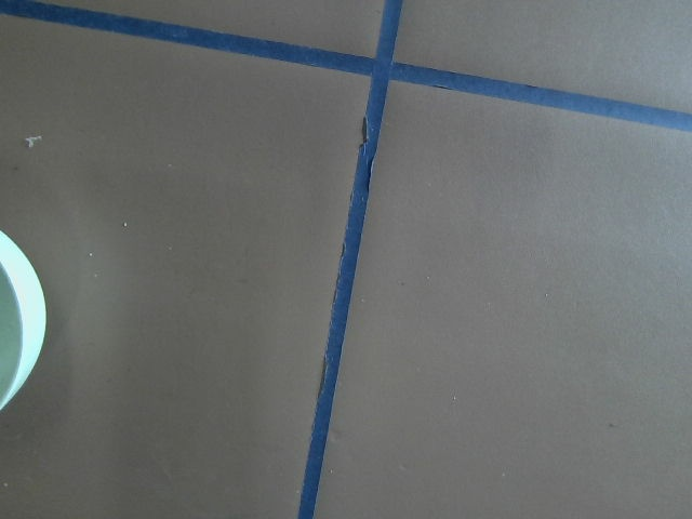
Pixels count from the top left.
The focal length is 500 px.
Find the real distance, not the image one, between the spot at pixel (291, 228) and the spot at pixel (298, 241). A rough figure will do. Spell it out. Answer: One centimetre.
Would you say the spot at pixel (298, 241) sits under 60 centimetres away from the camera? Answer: Yep.
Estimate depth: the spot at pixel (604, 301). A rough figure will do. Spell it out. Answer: Thirty-one centimetres.
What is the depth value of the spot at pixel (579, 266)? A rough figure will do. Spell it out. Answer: Thirty-one centimetres.
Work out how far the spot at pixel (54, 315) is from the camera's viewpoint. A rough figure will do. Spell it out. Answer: Thirty-one centimetres.
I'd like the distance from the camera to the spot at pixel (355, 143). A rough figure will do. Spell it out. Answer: Thirty centimetres.
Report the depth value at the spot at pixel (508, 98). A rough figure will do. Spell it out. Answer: Twenty-nine centimetres.
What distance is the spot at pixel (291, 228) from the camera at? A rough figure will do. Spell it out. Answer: Thirty centimetres.
